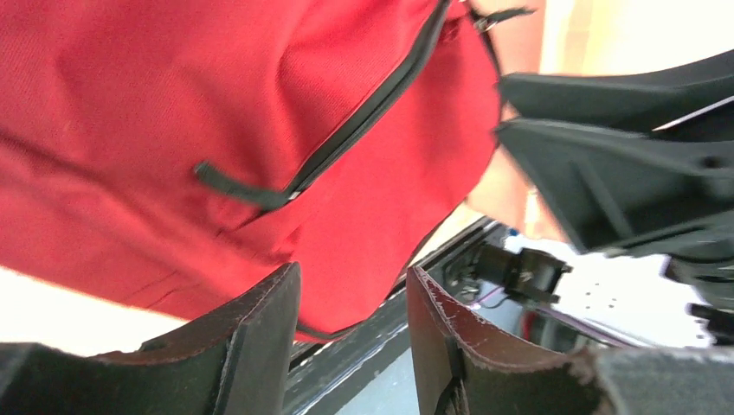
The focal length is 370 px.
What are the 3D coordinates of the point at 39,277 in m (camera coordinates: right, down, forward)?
(-0.171, 0.035, 0.191)

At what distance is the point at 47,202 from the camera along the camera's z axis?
164mm

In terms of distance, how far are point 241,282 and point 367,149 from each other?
0.423ft

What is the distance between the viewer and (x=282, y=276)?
0.404 feet

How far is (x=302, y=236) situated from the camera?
0.847 feet

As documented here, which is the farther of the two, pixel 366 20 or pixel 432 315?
pixel 366 20

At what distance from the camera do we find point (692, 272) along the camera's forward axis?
0.660 ft

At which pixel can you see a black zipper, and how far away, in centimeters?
[363, 121], 17.6 centimeters

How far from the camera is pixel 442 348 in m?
0.07

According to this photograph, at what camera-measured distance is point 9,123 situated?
132mm

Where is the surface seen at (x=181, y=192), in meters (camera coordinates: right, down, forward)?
(-0.090, -0.008, 0.175)

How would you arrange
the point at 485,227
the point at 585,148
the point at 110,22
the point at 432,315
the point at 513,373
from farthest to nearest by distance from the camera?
the point at 485,227 → the point at 585,148 → the point at 110,22 → the point at 432,315 → the point at 513,373

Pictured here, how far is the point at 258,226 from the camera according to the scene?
19.7cm

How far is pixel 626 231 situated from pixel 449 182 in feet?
0.63

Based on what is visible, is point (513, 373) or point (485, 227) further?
point (485, 227)

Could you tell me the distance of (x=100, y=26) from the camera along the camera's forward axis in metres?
0.13

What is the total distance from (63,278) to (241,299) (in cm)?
15.6

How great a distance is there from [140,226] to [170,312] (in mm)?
92
